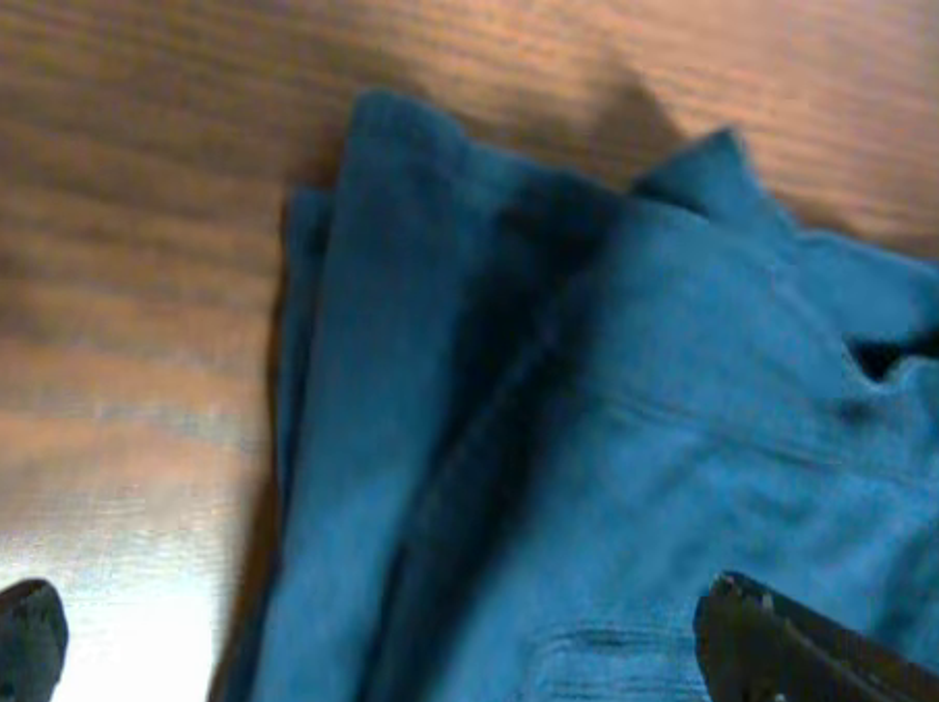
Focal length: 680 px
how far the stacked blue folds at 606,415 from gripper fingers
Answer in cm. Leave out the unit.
11.2
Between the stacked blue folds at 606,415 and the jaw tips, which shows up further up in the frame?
the stacked blue folds at 606,415
